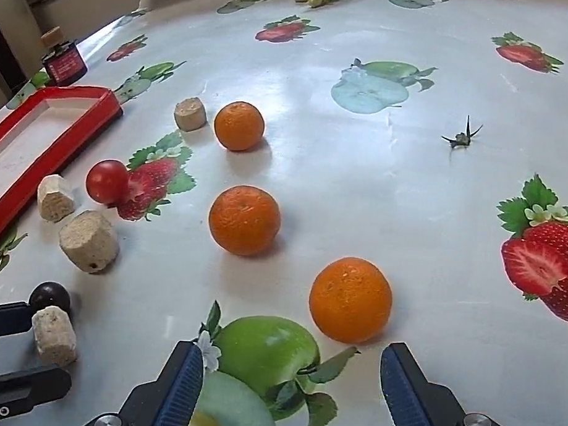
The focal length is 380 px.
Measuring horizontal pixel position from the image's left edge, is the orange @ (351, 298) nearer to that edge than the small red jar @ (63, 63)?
No

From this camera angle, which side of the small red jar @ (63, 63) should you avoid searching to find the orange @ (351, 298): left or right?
Left

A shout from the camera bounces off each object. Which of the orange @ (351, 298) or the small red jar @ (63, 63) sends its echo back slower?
The small red jar

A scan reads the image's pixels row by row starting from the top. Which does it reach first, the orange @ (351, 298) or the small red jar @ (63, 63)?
The small red jar

